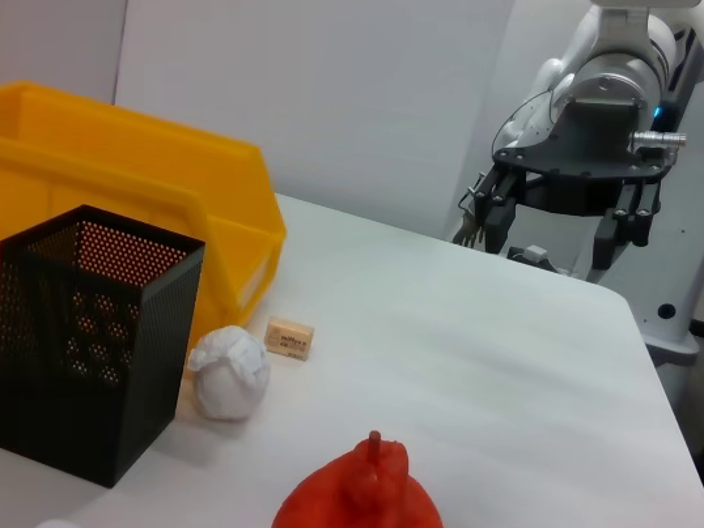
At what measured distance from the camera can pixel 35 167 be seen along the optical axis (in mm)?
468

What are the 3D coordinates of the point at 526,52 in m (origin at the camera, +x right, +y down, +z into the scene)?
(0.551, -0.668, 2.527)

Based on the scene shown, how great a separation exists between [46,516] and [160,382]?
82mm

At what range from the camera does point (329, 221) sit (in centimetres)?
83.2

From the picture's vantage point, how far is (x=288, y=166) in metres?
0.91

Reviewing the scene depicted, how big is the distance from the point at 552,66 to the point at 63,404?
2.07 meters

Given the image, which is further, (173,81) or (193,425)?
(173,81)

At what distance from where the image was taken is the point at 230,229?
0.59 metres

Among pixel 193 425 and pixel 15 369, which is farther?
pixel 193 425

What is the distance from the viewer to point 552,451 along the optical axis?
0.52 meters

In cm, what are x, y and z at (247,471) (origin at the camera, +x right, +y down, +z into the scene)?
(-5.5, 11.0, 42.5)

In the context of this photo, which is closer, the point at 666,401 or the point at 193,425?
the point at 193,425

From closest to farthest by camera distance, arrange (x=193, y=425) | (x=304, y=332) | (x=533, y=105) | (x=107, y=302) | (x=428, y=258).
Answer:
(x=107, y=302) < (x=193, y=425) < (x=304, y=332) < (x=428, y=258) < (x=533, y=105)

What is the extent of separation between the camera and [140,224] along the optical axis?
1.388 ft

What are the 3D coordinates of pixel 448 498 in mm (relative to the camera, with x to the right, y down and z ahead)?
(53, 130, 446)

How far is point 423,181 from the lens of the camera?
901 mm

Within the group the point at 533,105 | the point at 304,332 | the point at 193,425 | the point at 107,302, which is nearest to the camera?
the point at 107,302

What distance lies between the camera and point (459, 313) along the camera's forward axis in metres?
0.69

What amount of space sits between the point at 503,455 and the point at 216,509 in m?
0.19

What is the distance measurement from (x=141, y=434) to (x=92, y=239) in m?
0.11

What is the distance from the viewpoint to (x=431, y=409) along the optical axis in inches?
20.87

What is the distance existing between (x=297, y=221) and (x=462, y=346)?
252mm

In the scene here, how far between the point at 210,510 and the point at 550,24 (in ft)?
7.80
